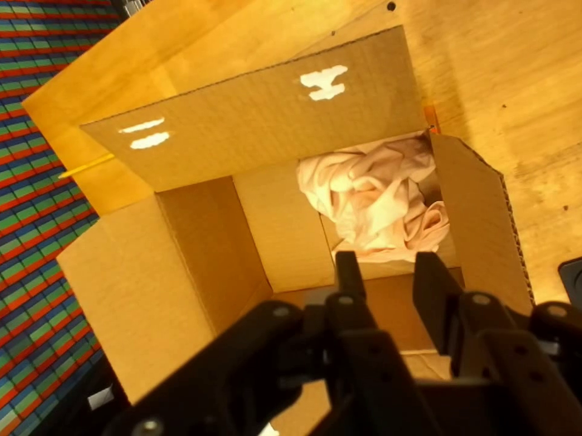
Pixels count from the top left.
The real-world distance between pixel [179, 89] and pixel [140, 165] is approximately 22 cm.
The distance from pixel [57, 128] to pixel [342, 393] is 70 cm.
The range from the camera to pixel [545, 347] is 11 cm.
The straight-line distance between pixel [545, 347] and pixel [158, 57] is 58 cm.
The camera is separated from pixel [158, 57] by 58 cm.
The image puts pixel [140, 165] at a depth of 41 cm.
